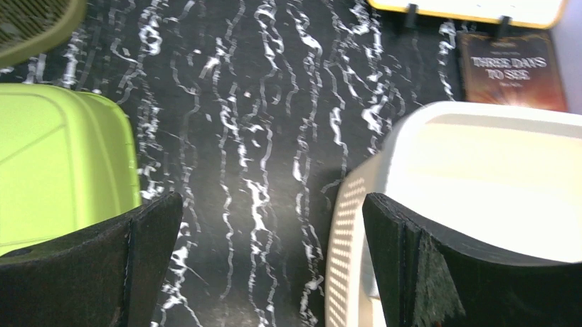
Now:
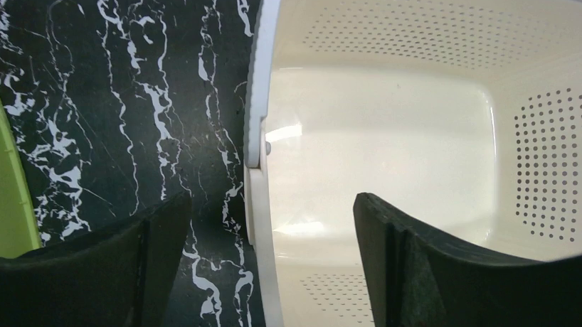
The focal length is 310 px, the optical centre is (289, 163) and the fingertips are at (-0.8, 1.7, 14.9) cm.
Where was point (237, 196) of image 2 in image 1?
[317, 290]
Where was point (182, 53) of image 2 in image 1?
[281, 156]
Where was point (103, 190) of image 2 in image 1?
[203, 270]
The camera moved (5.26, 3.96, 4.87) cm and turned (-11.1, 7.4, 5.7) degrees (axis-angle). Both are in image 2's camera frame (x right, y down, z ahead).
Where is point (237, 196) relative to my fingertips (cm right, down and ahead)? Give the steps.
In image 1: (317, 290)
Lens distortion: small
Corrected for the turn = (317, 290) rotated by (11.1, -7.4, -5.7) degrees = (285, 223)
Shift in x = 285 − 237 = 48 px
Pixels from centre = 285 − 289 = -4 px
Depth = (focal length × move right − pixels from centre × move ahead) ÷ shift = (310 × 5.26 − (-4) × 4.87) ÷ 48 = (1630.6 − (-19.48)) ÷ 48 = 1650.08 ÷ 48 = 34.4 cm
Right of the camera = (x − centre x) × depth ÷ focal length = (237 − 289) × 34.4 ÷ 310 = -5.8 cm
Down from the camera = (y − centre y) × depth ÷ focal length = (196 − 163) × 34.4 ÷ 310 = 3.7 cm
From the fingertips = (right, down, depth) − fingertips = (-5.8, 3.7, 34.4) − (-0.8, 1.7, 14.9) = (-5.0, 2.0, 19.5) cm
If I closed now, would that point be between the fingertips? no
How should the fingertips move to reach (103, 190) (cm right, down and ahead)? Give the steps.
In image 1: (203, 270)
Lens distortion: small
Corrected for the turn = (203, 270) rotated by (11.1, -7.4, -5.7) degrees = (172, 219)
Shift in x = 172 − 103 = 69 px
Pixels from centre = 172 − 289 = -117 px
Depth = (focal length × move right − pixels from centre × move ahead) ÷ shift = (310 × 5.26 − (-117) × 4.87) ÷ 69 = (1630.6 − (-569.79)) ÷ 69 = 2200.39 ÷ 69 = 31.9 cm
Right of the camera ≈ -19.3 cm
Down from the camera ≈ 2.8 cm
From the fingertips = (right, down, depth) − fingertips = (-19.3, 2.8, 31.9) − (-0.8, 1.7, 14.9) = (-18.5, 1.1, 17.0) cm
If I closed now, would that point be between the fingertips? no
